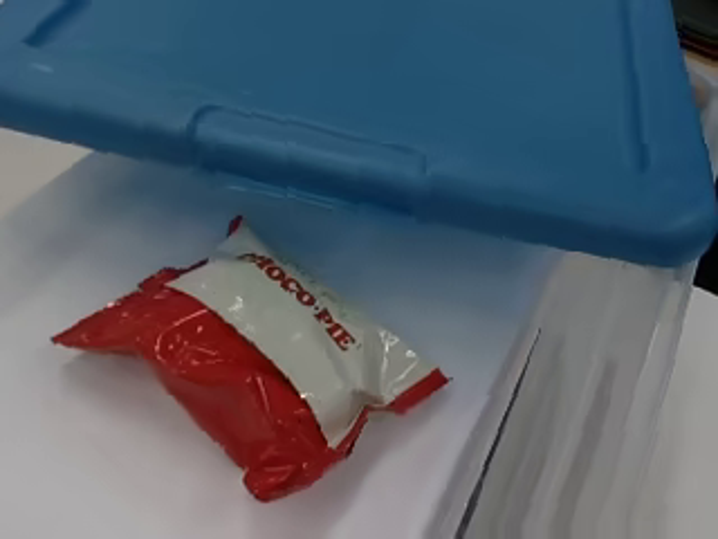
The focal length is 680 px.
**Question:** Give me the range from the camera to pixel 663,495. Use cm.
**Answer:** 40.8 cm

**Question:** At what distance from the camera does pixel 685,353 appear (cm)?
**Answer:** 47.7 cm

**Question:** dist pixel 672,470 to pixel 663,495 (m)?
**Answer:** 0.019 m

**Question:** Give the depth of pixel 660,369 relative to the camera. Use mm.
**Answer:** 463 mm

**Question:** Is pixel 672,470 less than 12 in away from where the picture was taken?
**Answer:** no

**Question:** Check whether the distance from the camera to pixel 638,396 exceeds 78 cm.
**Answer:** no

